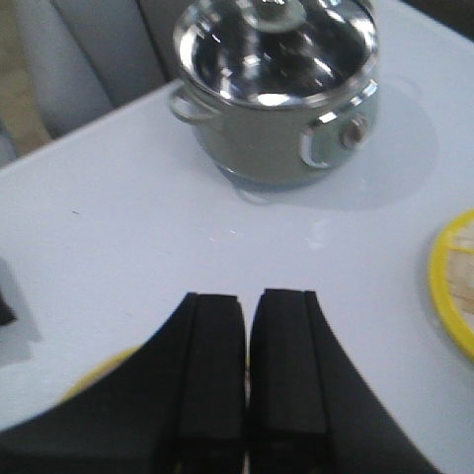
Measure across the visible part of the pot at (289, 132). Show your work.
Physical span ~ 23.4 cm
Edge pixels: (173, 91), (376, 91)
Span in the image = 376 - 173 = 203 px
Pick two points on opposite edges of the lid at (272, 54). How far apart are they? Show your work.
Physical span ~ 22.7 cm
Edge pixels: (177, 54), (375, 54)
Span in the image = 375 - 177 = 198 px
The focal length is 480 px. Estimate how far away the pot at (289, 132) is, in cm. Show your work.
Distance = focal length * physical span / span in the image = 480 * 23.4 / 203 = 55.3 cm
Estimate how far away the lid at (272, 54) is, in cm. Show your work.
Distance = focal length * physical span / span in the image = 480 * 22.7 / 198 = 55.0 cm
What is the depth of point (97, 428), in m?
0.066
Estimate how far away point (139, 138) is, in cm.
70.1
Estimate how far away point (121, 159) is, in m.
0.679
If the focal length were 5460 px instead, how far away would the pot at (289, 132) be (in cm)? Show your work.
Distance = focal length * physical span / span in the image = 5460 * 23.4 / 203 = 629.4 cm
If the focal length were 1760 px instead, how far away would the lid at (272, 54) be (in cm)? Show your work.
Distance = focal length * physical span / span in the image = 1760 * 22.7 / 198 = 201.8 cm
